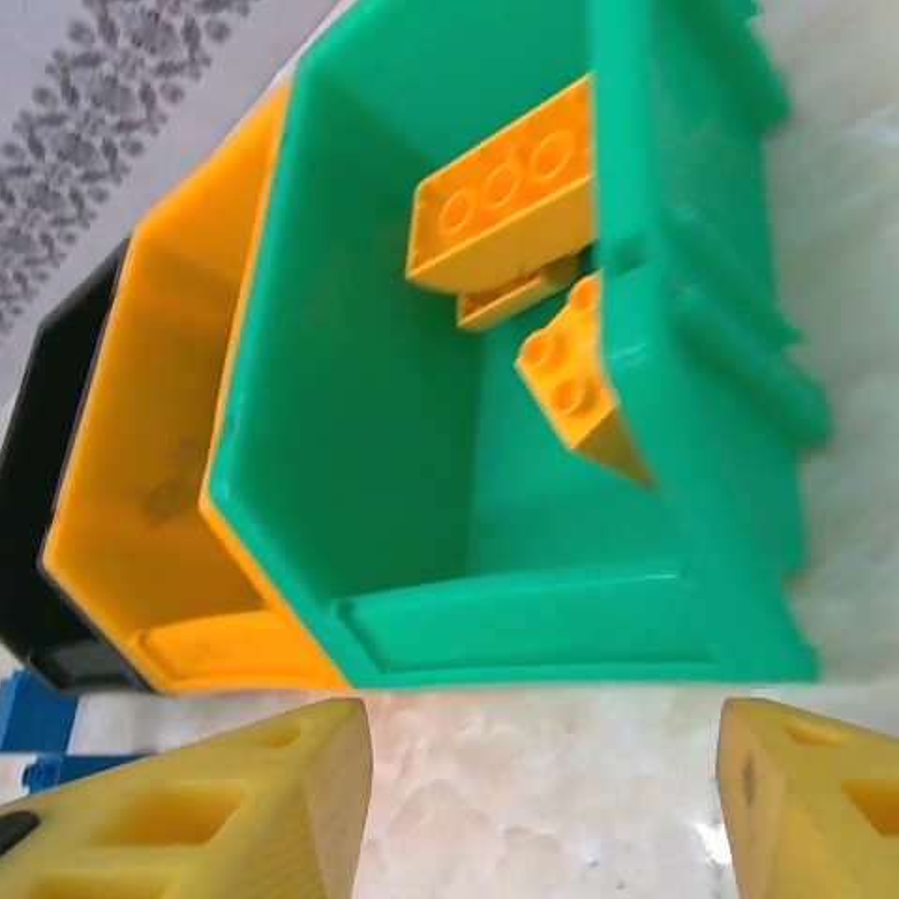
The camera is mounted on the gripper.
Check the distance from my fingertips to the blue brick located at (34, 716). (in cm) Tell me briefly.
=> roughly 41.4 centimetres
How much more must the gripper move forward for its fingers to be level with the orange bin located at (199, 622) (cm)? Tell me briefly.
=> The orange bin located at (199, 622): 11.8 centimetres.
Distance the end effector must still advance to draw even with the green plastic bin located at (393, 475) (cm)? Tell me briefly.
=> Approximately 11.1 centimetres.
Please check if the fingers are aligned to the green plastic bin located at (393, 475) within 1.9 centimetres.
=> No
Does the end effector have to travel left to line up with the orange bin located at (199, 622)?
=> Yes
